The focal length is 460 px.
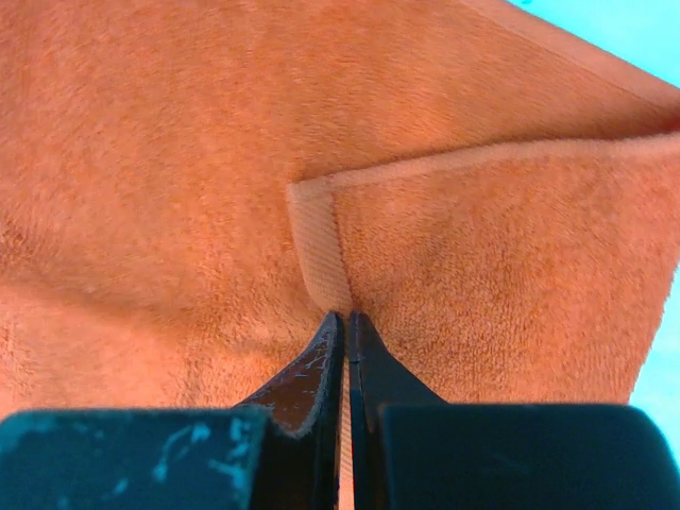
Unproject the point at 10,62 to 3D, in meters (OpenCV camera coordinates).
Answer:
(-0.087, -0.051, 0.125)

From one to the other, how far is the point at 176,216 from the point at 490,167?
95 millimetres

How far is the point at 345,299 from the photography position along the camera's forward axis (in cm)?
14.6

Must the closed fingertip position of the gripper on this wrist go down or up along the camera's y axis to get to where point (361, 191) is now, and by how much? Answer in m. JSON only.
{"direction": "up", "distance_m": 0.040}

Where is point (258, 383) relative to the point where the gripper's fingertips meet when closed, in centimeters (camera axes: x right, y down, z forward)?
(-3.0, 2.0, 0.2)

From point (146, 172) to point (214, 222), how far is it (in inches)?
0.92

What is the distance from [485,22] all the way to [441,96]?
23mm

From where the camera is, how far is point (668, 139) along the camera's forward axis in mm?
133

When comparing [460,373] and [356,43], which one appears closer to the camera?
[356,43]

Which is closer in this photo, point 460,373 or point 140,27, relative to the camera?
point 140,27

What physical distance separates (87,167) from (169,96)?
0.102 feet

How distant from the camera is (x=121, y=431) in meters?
0.033

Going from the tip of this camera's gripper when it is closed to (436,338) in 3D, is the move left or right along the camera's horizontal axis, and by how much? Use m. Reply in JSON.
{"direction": "right", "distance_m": 0.028}

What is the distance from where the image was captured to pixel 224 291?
145 mm

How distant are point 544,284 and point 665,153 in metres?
0.053

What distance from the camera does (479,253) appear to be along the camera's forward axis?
0.468 ft

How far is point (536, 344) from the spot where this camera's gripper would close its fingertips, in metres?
0.062

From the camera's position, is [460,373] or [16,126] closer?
[16,126]

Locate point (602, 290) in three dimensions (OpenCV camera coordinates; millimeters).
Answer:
(87, 12, 146)

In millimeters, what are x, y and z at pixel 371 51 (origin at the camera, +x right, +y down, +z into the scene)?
(9, -57, 128)

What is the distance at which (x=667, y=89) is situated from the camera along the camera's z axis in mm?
131

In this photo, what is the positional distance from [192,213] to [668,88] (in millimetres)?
146

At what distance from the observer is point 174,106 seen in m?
0.130

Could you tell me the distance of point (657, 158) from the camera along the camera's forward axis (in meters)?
0.134

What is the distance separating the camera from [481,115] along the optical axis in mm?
133
